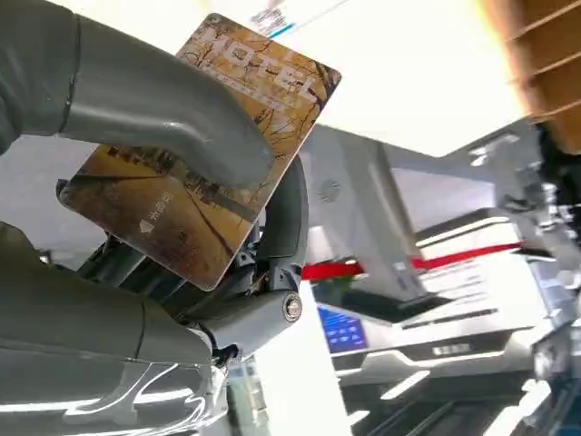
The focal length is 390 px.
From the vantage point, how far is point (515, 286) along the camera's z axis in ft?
22.75

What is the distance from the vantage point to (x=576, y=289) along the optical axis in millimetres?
1652

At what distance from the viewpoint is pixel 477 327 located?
720.4cm

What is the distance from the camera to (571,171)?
1.80 metres

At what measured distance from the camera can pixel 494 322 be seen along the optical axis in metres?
7.07

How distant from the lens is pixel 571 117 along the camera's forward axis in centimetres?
21.0

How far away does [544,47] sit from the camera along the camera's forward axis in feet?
0.56

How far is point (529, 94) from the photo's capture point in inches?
7.53

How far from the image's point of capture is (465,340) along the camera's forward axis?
7303 millimetres
